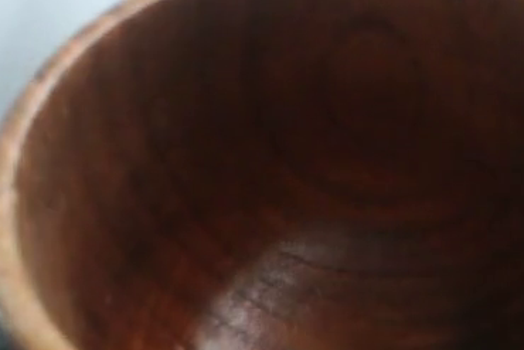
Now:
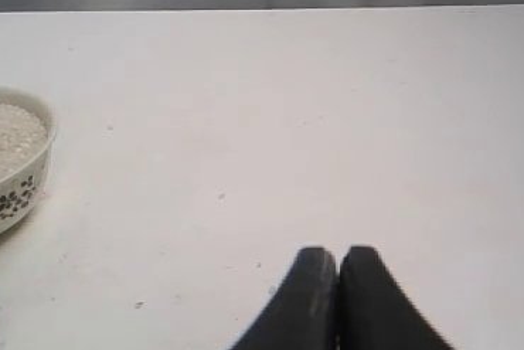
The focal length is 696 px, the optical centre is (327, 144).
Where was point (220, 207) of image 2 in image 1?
out of view
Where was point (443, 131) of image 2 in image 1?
out of view
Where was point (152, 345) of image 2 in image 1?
out of view
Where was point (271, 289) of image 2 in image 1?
out of view
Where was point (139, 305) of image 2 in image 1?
out of view
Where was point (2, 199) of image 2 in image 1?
out of view
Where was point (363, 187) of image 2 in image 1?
out of view
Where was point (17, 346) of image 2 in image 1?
out of view
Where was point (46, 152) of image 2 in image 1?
out of view
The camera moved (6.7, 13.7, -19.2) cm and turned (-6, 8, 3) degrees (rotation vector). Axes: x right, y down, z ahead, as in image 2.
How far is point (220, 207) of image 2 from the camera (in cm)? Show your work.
Match in image 1: out of view, so can't triangulate
Depth by eye ≈ 42.4 cm
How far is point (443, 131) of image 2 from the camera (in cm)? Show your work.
Match in image 1: out of view, so can't triangulate
Depth by eye ≈ 49.6 cm
